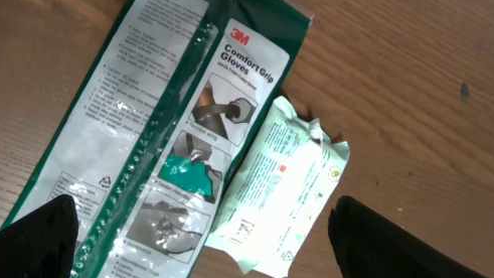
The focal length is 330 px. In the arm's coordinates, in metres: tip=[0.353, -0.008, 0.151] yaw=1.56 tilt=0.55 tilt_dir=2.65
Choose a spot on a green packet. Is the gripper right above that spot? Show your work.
Green packet: at (160, 126)
Where the gripper would land: (144, 148)
Error right in the image ≈ 0.012 m
Error up in the image ≈ 0.016 m
Image right, in the arm's axes = (cos(yaw), sin(yaw)) = (cos(1.56), sin(1.56)) = (0.011, 1.000)
Image up, in the arm's axes = (-sin(yaw), cos(yaw)) = (-1.000, 0.011)
Move = error right * image right + error up * image up = 0.012 * (0.011, 1.000) + 0.016 * (-1.000, 0.011) = (-0.016, 0.012) m
New position = tip + move = (0.353, -0.008) + (-0.016, 0.012) = (0.337, 0.004) m
Distance to move = sqrt((-0.016)^2 + 0.012^2) = 0.02000 m
Lined up (within 0.02 m)? 0.02000 >= 0.02, so no
